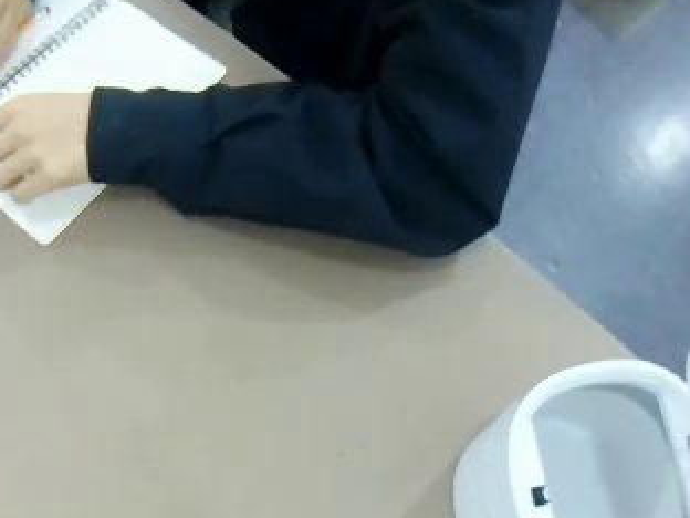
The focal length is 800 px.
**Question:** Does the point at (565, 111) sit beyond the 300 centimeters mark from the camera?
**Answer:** no

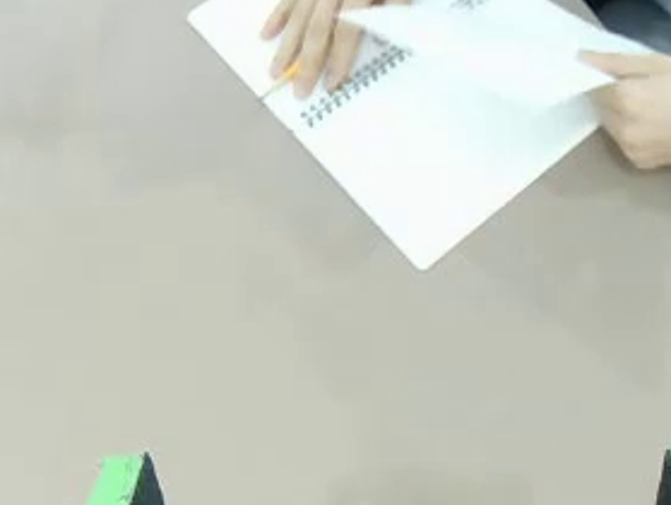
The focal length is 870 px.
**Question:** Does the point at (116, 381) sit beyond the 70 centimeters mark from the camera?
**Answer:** no

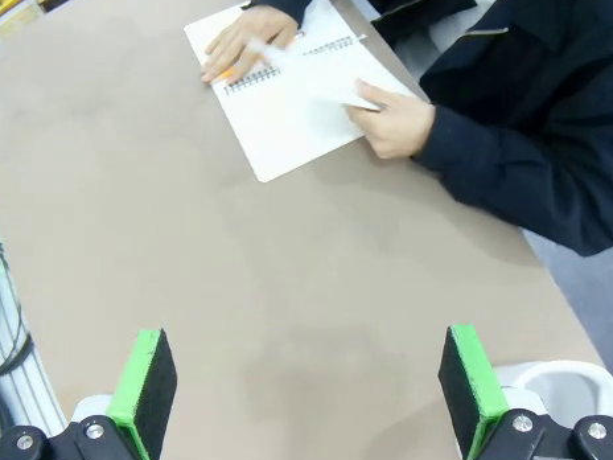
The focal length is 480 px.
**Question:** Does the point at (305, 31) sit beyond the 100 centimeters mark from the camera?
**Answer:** no

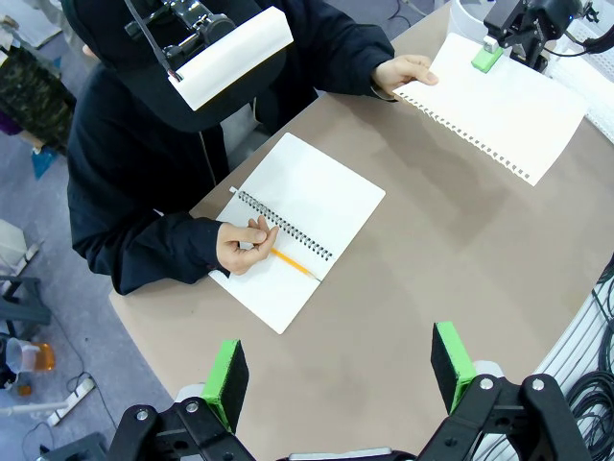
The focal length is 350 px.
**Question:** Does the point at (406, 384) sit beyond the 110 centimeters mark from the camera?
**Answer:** no

